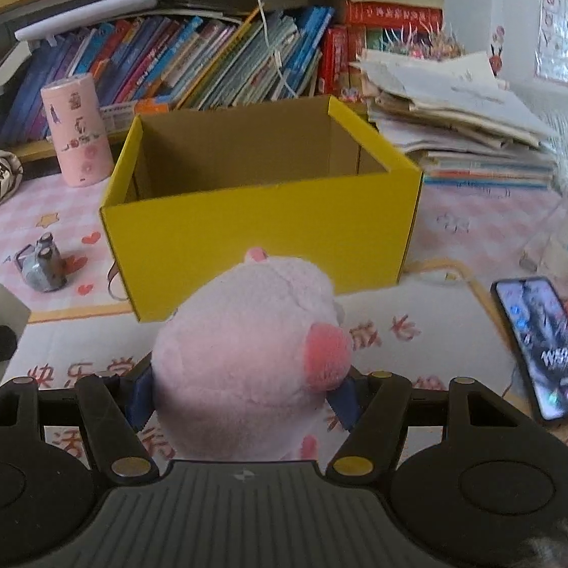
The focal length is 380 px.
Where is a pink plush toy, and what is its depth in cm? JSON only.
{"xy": [249, 350], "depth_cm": 10.3}
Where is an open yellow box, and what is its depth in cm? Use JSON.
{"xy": [259, 229], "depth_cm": 27.4}
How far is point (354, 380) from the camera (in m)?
0.100
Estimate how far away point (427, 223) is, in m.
0.406
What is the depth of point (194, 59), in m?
0.580
